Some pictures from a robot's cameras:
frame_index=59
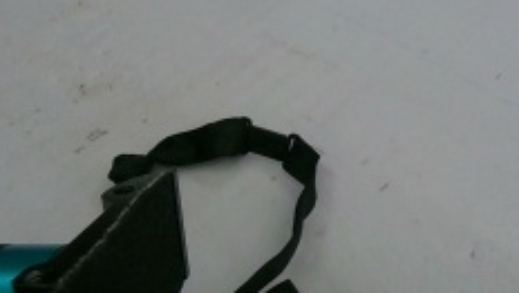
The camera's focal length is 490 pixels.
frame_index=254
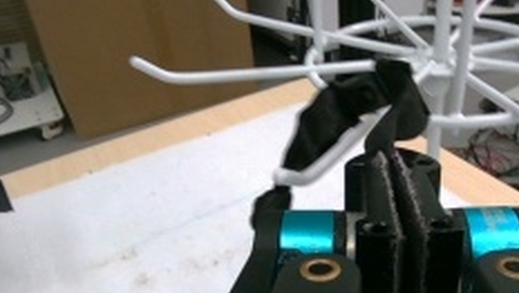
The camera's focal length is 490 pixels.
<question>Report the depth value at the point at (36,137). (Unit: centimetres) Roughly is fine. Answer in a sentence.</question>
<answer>The camera sees the point at (36,137) at a depth of 198 centimeters.</answer>
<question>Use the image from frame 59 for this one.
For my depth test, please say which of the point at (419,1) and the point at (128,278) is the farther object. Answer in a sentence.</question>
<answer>Of the point at (419,1) and the point at (128,278), the one farther from the camera is the point at (419,1).</answer>
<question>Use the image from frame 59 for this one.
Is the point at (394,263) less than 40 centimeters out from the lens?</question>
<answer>yes</answer>
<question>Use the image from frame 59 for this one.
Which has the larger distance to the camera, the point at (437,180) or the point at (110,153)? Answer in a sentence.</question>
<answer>Of the point at (437,180) and the point at (110,153), the one sitting further away is the point at (110,153).</answer>
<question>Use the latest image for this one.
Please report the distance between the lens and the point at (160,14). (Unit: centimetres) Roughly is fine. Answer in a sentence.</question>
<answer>In camera coordinates, the point at (160,14) has a depth of 187 centimeters.</answer>
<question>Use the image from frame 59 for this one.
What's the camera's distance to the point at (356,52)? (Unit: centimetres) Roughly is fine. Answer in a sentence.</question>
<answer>Looking through the camera, the point at (356,52) is about 24 centimeters away.</answer>
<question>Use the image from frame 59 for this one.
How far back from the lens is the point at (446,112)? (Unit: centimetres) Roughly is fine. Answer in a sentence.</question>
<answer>Seen from the camera, the point at (446,112) lies at a depth of 21 centimeters.</answer>
